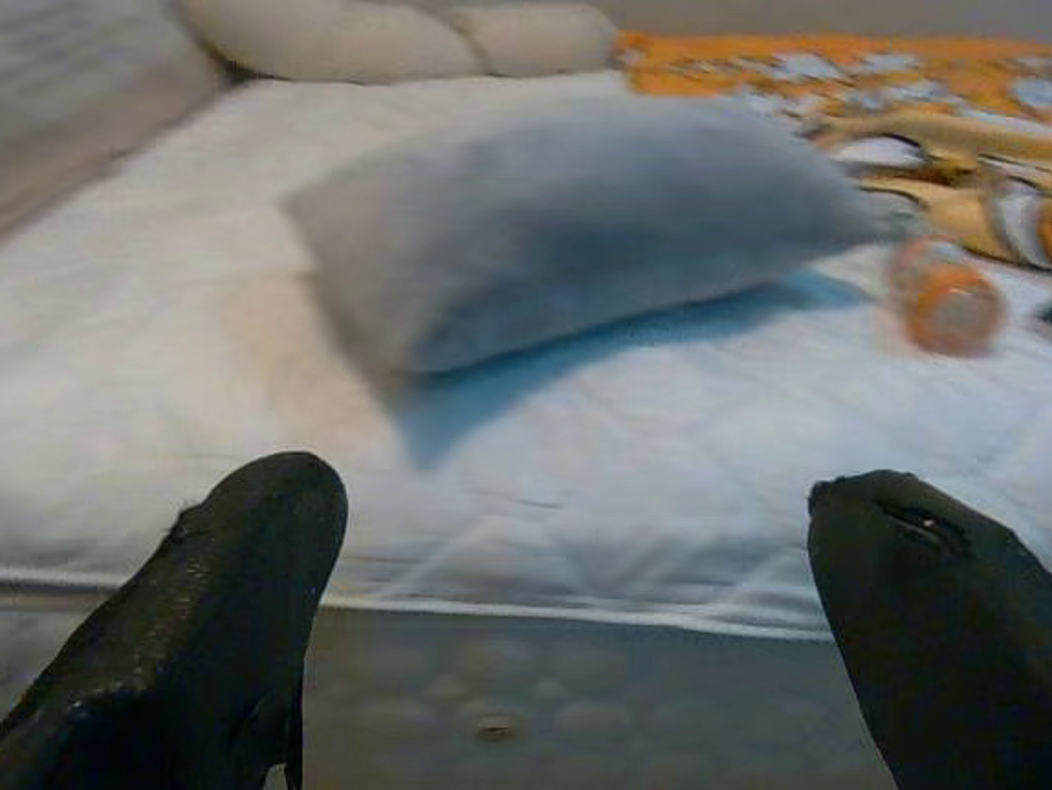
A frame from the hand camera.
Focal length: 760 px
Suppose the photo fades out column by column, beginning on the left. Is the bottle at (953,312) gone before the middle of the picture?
No.
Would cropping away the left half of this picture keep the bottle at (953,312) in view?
Yes.
